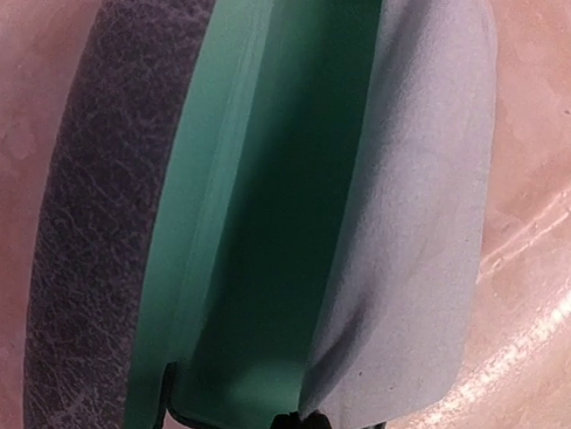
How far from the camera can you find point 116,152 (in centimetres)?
4.9

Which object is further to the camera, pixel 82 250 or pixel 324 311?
pixel 324 311

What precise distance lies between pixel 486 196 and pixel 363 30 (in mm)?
67

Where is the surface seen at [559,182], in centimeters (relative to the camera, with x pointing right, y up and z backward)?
(9.7, 1.2, -12.3)

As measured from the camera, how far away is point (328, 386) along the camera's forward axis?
11.5 cm

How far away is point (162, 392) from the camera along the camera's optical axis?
0.112 meters

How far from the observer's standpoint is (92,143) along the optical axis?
4.9 cm

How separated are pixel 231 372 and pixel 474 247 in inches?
3.37

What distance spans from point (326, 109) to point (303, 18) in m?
0.032

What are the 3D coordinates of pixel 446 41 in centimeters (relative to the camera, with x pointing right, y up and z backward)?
(4.9, 5.3, -11.3)

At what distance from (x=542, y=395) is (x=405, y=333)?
66mm

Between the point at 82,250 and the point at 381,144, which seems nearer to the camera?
the point at 82,250

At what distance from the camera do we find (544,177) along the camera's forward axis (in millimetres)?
124

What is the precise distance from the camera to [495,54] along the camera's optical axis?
0.401 ft

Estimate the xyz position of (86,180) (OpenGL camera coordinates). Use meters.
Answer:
(-0.026, 0.004, -0.049)

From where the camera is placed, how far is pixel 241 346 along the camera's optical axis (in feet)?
0.396

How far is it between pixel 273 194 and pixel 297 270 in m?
0.024

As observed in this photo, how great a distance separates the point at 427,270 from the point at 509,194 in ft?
0.134

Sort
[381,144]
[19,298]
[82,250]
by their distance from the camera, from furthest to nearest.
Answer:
[19,298] > [381,144] > [82,250]

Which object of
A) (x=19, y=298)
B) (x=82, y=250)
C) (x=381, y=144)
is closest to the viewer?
(x=82, y=250)

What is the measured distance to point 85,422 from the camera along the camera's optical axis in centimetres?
4.9

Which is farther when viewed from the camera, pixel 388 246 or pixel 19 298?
pixel 19 298

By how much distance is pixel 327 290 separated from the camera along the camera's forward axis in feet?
0.395
